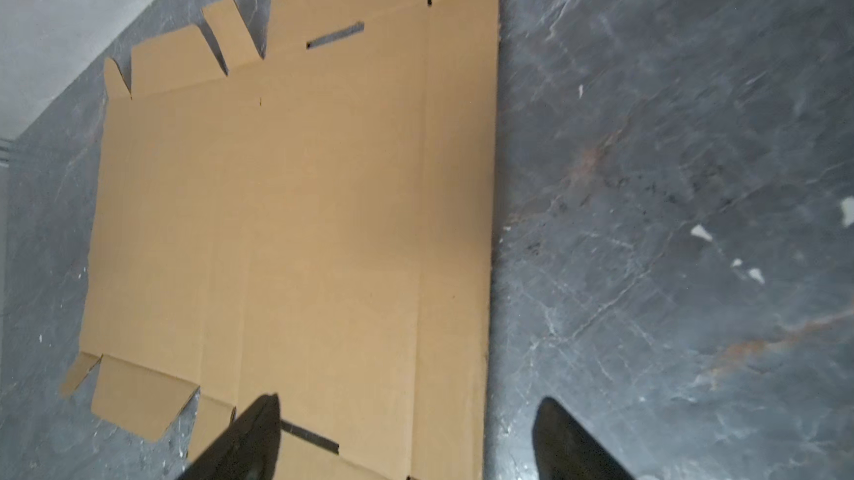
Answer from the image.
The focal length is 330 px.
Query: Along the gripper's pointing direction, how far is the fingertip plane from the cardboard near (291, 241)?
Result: 0.166 metres
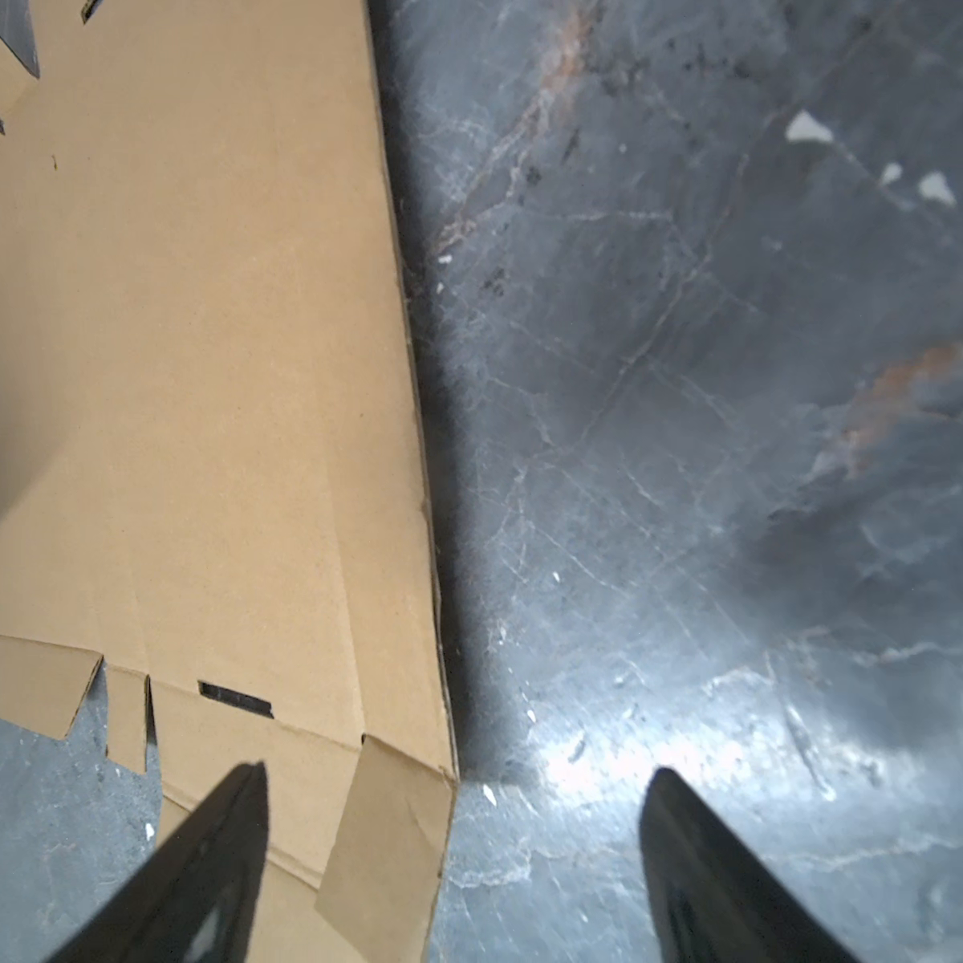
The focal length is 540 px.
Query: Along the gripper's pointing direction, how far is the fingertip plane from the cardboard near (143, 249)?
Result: 0.180 metres
